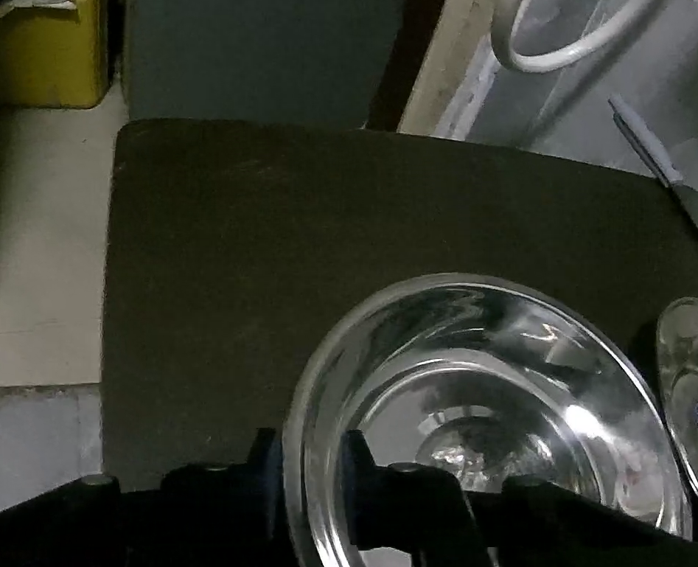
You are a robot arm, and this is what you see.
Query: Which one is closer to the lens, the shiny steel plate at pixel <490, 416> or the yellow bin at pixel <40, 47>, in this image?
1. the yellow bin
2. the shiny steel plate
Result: 2.
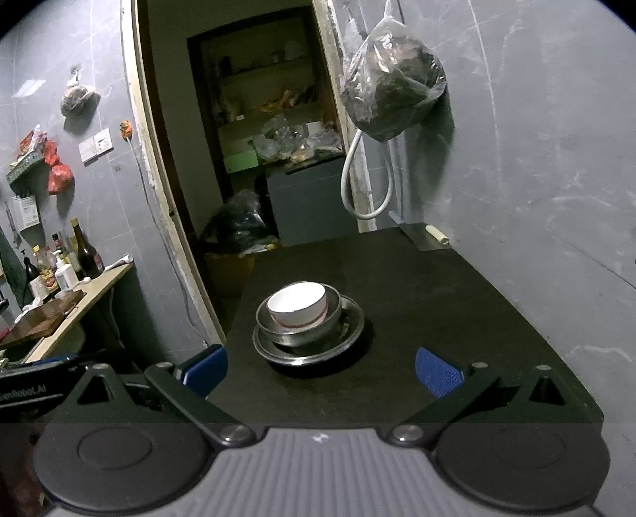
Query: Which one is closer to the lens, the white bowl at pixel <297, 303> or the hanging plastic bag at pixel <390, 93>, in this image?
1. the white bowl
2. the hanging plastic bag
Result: 1.
